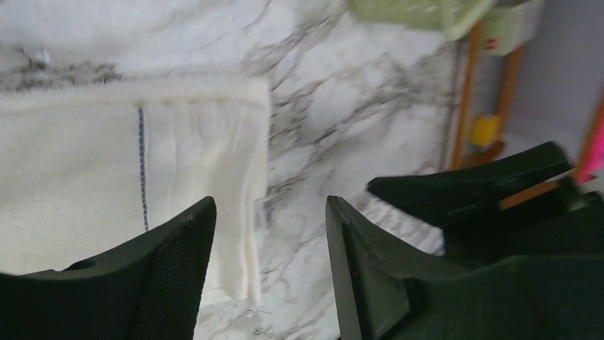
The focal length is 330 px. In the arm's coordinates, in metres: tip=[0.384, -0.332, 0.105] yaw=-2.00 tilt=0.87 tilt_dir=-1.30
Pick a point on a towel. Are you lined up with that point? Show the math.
Towel: pixel (94, 158)
Where the gripper would land if lowered vertically: (186, 157)
Error right in the picture ≈ -0.049 m
Error up in the picture ≈ 0.012 m
Picture right, in the arm's axes = (cos(yaw), sin(yaw)) = (cos(-2.00), sin(-2.00)) = (-0.416, -0.909)
Picture up, in the arm's axes = (-sin(yaw), cos(yaw)) = (0.909, -0.416)
Move = error right · picture right + error up · picture up = -0.049 · (-0.416, -0.909) + 0.012 · (0.909, -0.416) = (0.031, 0.040) m
New position = tip + move = (0.384, -0.332) + (0.031, 0.040) = (0.415, -0.292) m
Length of the move = √(0.031² + 0.040²) = 0.051 m
Lined up (within 0.02 m)? 0.051 ≥ 0.02, so no
